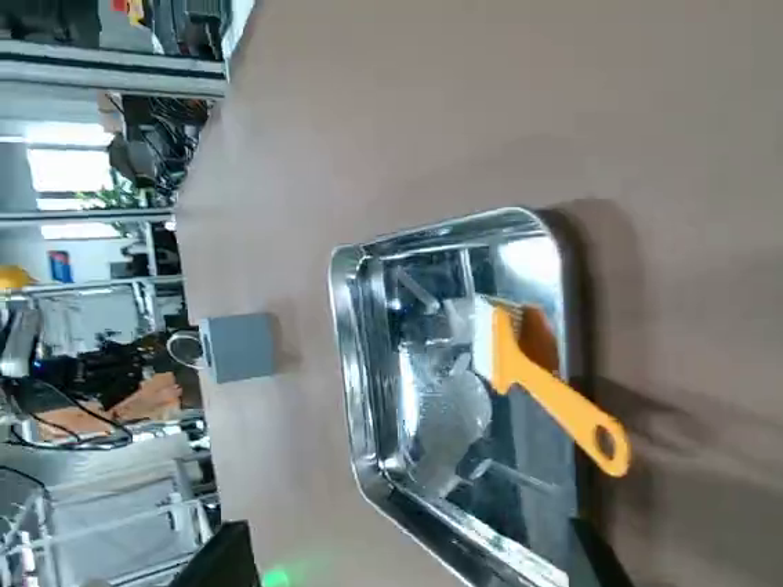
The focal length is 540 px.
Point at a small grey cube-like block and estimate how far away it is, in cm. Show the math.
Position in the image: (238, 341)
Opposite edges: (234, 315), (241, 379)
Apparent size = √((241 - 234)² + (379 - 315)²) = 64 px
True size ≈ 8.8 cm
Distance from the camera = focal length × true size / apparent size = 540 × 8.8 / 64 = 74.2 cm
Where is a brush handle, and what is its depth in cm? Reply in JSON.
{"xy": [577, 415], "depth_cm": 19.4}
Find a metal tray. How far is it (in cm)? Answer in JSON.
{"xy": [467, 466], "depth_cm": 33.0}
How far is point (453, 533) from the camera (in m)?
0.352
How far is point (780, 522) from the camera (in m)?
0.165
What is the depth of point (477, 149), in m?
0.277
